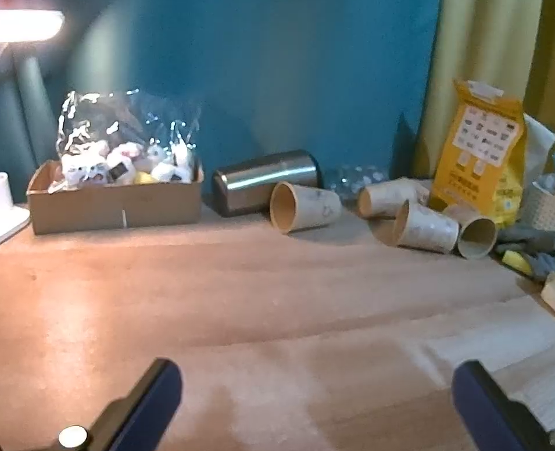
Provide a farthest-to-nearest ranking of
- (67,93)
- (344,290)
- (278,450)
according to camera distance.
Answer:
(67,93), (344,290), (278,450)

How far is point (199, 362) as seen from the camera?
0.924 ft

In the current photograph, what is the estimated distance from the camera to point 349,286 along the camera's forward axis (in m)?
0.403

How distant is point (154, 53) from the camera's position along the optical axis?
47.0cm

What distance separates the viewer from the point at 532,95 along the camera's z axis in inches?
25.04

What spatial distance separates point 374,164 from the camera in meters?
0.664

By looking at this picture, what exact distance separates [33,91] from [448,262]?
2.170 feet

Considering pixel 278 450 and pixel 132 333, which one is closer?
pixel 278 450

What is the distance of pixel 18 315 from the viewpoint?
292 millimetres

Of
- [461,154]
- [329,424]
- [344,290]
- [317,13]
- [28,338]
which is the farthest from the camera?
[461,154]

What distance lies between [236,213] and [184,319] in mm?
226

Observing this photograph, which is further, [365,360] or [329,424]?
[365,360]

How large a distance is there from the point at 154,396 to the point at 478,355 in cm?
34.0

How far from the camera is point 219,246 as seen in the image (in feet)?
1.489

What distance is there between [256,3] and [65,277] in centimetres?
46.0

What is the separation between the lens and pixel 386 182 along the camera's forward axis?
1.870 feet

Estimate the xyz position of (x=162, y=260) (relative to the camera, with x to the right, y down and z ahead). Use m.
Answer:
(-0.137, 0.039, 0.409)

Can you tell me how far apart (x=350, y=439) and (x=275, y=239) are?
0.977 feet

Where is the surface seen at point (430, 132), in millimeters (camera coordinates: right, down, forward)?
(303, -196, 659)

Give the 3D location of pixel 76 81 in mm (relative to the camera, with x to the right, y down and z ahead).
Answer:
(-303, -223, 443)

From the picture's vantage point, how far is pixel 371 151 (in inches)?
25.76

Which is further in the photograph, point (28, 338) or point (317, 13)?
point (317, 13)

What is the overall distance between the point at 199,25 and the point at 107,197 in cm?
28.2
